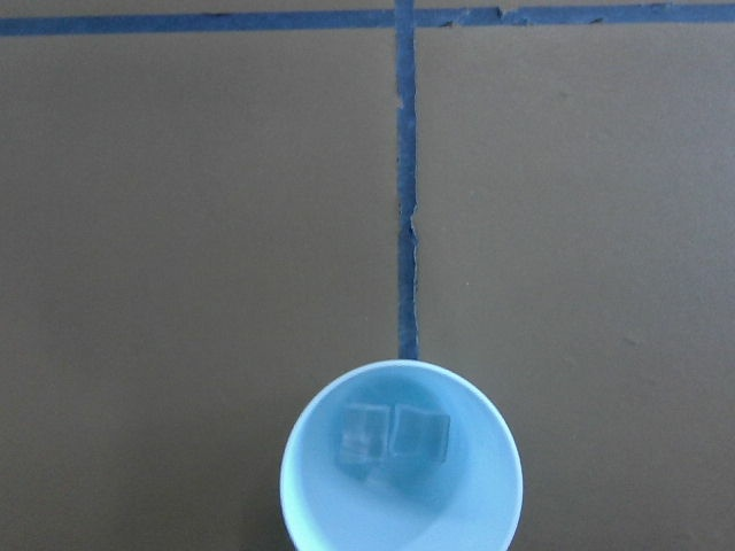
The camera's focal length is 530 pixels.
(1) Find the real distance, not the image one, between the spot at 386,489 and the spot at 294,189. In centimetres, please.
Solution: About 14.7 centimetres.
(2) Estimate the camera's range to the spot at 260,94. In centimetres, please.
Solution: About 26.6 centimetres.
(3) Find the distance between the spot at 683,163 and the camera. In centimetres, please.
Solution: About 26.0 centimetres.
